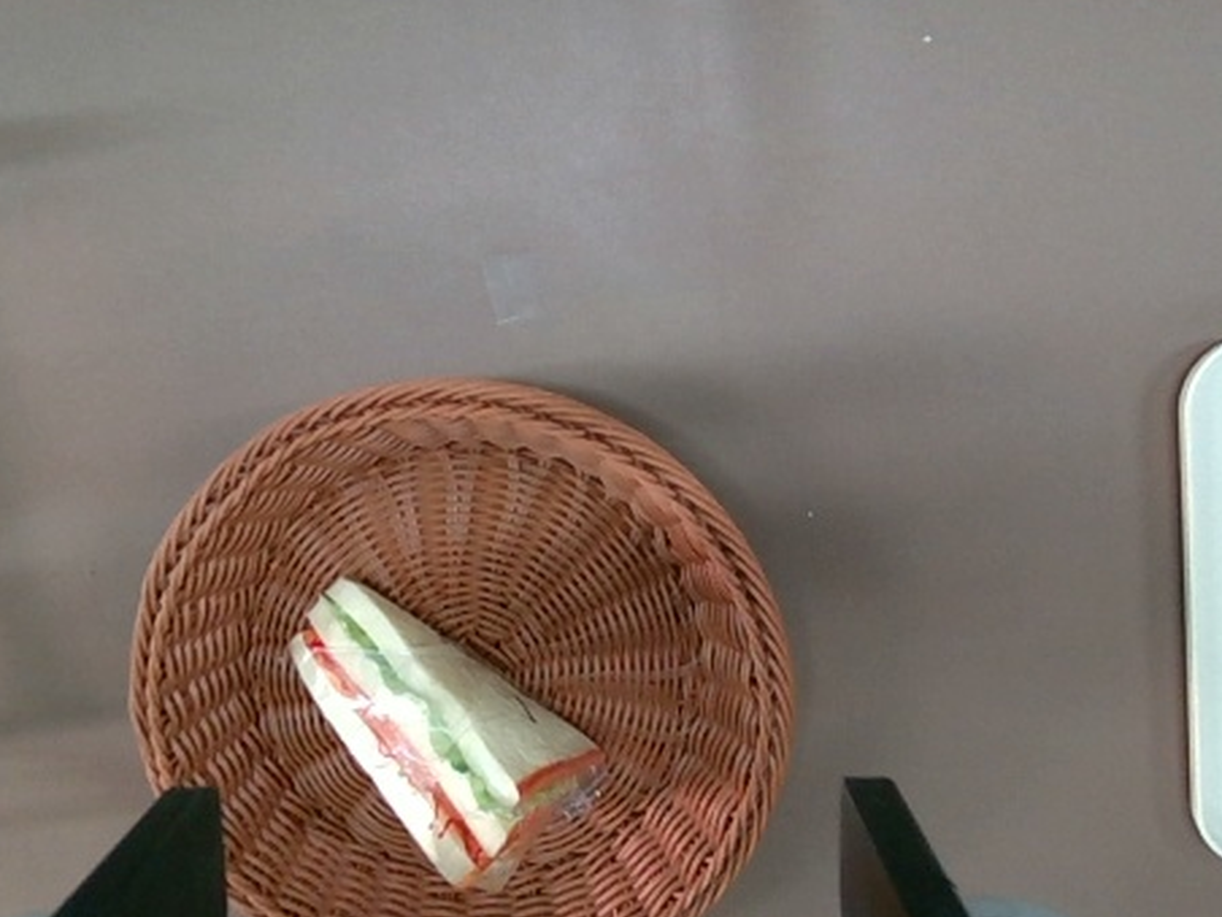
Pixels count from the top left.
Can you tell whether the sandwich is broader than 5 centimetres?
yep
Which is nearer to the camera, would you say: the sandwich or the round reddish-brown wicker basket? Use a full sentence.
Looking at the sandwich and the round reddish-brown wicker basket, the camera sits closer to the sandwich.
